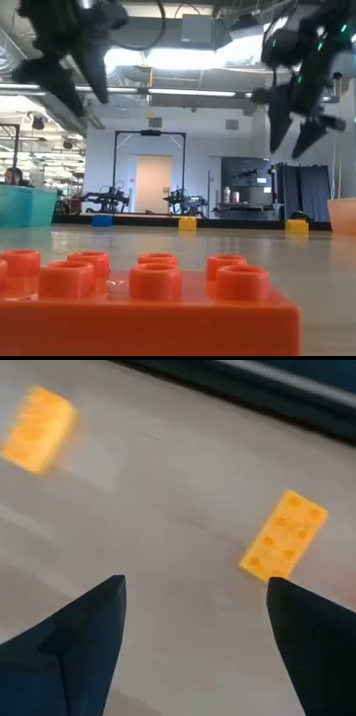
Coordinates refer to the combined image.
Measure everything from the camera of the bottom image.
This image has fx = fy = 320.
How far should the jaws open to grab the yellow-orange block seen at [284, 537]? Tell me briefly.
The yellow-orange block seen at [284, 537] is roughly 3.4 cm across.

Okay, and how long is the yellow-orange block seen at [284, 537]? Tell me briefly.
A ruler laid along the yellow-orange block seen at [284, 537] would read about 6.5 cm.

